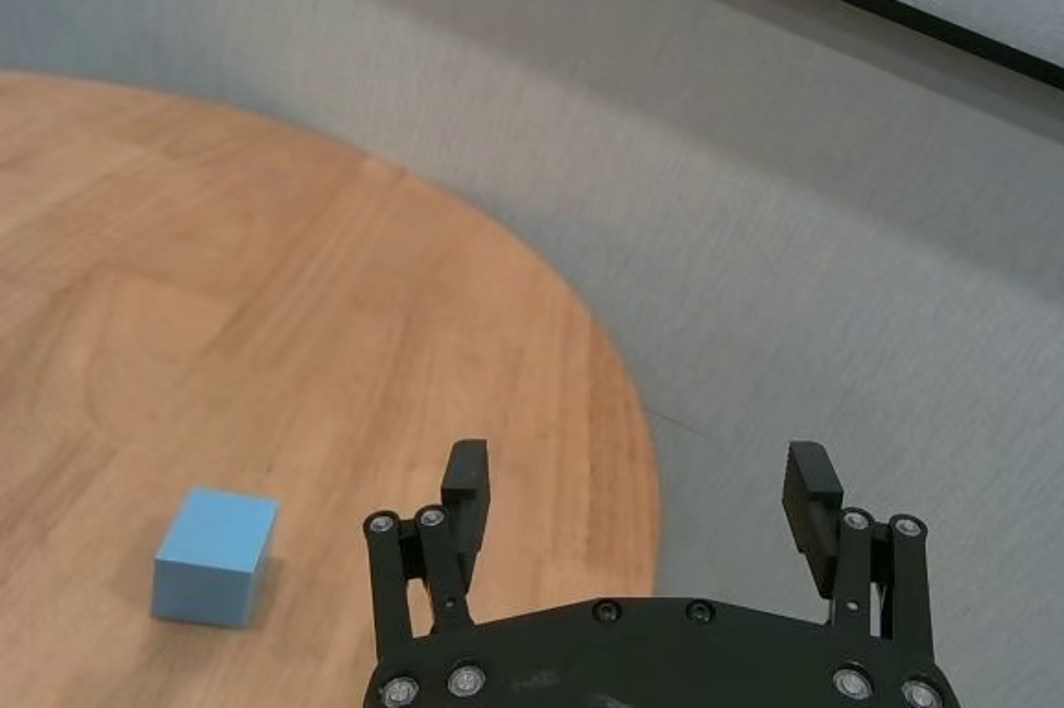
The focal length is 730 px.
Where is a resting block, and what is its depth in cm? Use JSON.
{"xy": [211, 559], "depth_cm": 23.2}
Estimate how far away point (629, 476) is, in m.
0.374
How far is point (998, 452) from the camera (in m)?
0.559
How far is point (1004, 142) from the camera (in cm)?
47.4
